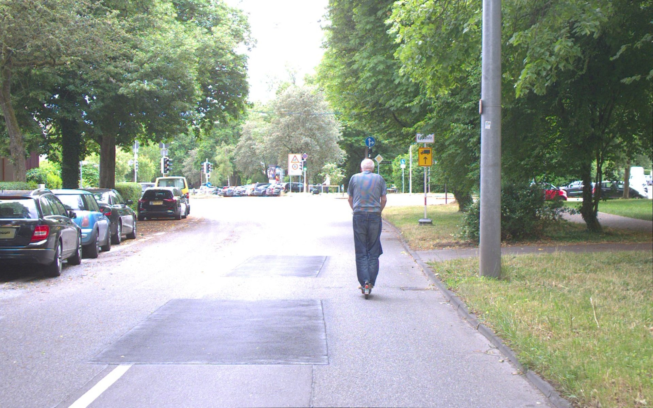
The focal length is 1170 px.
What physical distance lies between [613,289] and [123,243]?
54.9 ft

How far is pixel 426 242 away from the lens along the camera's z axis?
2955 centimetres

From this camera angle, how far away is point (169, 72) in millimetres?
38168

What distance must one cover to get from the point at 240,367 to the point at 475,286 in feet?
21.1

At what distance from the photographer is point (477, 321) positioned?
1310cm

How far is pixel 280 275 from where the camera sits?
64.7 ft

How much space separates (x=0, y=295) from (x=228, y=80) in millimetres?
31346

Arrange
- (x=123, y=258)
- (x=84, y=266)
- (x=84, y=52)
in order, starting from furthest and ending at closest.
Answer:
(x=84, y=52)
(x=123, y=258)
(x=84, y=266)

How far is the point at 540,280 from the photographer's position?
54.6ft

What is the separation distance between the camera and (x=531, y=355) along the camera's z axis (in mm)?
9629

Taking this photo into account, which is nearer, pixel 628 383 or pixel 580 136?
pixel 628 383

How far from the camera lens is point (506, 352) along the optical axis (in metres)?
10.8

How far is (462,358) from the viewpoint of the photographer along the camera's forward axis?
10.5 m

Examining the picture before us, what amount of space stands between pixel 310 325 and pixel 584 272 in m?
7.02

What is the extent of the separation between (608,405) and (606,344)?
2.45 m

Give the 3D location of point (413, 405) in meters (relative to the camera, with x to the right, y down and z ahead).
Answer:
(0.63, 1.44, 8.21)

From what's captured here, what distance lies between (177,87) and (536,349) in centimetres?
2981

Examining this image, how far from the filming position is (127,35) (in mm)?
32441

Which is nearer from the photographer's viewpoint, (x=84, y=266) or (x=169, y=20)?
(x=84, y=266)

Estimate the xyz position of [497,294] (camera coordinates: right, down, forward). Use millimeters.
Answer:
(2150, 1169, 14471)

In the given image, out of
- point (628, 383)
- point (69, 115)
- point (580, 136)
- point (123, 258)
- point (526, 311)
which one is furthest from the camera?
point (69, 115)

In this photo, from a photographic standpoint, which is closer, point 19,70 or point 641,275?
point 641,275

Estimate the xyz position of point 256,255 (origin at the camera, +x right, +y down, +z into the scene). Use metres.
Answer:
(-1.48, 1.19, 25.34)
